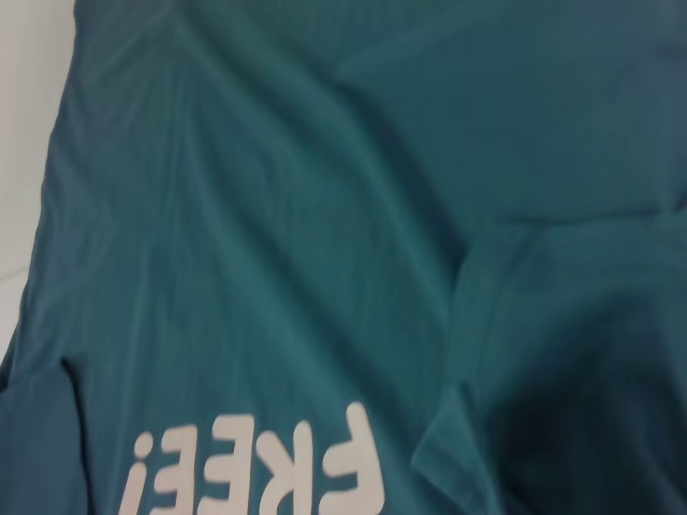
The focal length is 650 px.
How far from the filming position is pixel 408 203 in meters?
0.309

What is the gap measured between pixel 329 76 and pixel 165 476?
0.797ft

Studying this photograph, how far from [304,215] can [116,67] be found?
12.90 inches

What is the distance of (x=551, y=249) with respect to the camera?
0.254 m

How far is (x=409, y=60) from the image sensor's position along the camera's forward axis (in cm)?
34.8

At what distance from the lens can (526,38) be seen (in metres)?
0.303

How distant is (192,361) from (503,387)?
0.646 feet

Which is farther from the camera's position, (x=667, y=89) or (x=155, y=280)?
(x=155, y=280)

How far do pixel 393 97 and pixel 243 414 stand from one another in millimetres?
183

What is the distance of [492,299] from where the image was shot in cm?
25.6

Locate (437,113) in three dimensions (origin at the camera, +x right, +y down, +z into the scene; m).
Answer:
(0.044, -0.073, 0.321)

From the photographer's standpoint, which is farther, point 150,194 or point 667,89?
point 150,194

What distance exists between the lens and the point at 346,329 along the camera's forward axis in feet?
1.006

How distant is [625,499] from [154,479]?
246 millimetres

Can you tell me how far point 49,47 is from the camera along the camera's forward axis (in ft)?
2.383

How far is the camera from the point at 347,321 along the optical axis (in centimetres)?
30.8

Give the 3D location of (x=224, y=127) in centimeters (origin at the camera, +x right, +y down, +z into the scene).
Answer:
(-8.3, -9.0, 43.7)

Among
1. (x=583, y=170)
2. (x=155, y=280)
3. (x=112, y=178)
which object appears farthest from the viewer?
(x=112, y=178)

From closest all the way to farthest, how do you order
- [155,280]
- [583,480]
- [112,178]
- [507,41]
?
[583,480], [507,41], [155,280], [112,178]

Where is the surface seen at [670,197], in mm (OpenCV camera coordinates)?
(114, -22, 233)

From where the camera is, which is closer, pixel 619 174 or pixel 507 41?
pixel 619 174

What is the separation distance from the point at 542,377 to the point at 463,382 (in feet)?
0.098

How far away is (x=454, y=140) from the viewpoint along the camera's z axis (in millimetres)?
308
